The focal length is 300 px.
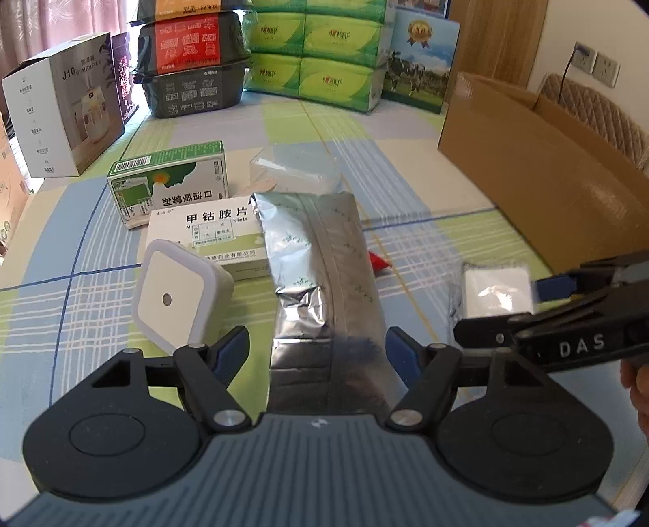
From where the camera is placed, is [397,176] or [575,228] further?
[397,176]

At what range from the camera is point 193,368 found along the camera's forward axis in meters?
0.080

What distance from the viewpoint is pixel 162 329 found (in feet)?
0.545

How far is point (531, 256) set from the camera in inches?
10.82

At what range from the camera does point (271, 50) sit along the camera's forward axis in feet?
1.479

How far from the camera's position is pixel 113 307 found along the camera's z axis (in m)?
0.198

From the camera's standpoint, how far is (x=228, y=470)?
43 mm

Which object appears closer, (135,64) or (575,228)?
(575,228)

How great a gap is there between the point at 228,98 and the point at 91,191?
0.912 feet

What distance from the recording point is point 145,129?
1.322ft

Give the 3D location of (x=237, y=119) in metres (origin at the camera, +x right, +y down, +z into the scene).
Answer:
(-0.128, -0.217, 0.429)

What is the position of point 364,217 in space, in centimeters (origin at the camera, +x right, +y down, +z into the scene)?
(4.5, -3.9, 29.0)

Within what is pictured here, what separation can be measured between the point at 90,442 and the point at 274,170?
32.1cm

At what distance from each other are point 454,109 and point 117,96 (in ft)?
1.653

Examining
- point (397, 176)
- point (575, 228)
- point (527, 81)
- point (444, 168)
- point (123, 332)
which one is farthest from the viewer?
point (527, 81)

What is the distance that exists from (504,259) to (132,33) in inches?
24.36

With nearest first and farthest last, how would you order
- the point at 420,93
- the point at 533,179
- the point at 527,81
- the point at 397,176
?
the point at 533,179 < the point at 397,176 < the point at 420,93 < the point at 527,81

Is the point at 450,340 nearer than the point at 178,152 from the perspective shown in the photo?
Yes

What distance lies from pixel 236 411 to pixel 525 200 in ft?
1.132

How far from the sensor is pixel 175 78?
0.375 metres

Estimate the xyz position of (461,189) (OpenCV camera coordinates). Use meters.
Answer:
(0.180, -0.086, 0.345)

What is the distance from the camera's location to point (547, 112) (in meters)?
0.364

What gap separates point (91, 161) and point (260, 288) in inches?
13.50
